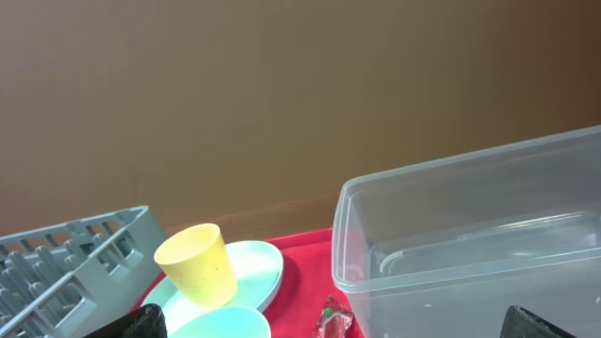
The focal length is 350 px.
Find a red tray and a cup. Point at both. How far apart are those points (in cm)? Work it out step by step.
Red tray: pixel (291, 312), depth: about 37.7 cm
Cup: pixel (191, 258), depth: about 36.6 cm
Gap across the image: about 12.0 cm
Depth gap = 37.7 - 36.6 = 1.1 cm
Total distance = sqrt(gap across the image^2 + depth gap^2) = sqrt(12.0^2 + 1.1^2) = 12.1 cm
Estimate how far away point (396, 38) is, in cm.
52.6
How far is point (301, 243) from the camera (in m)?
0.492
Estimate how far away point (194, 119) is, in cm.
60.1
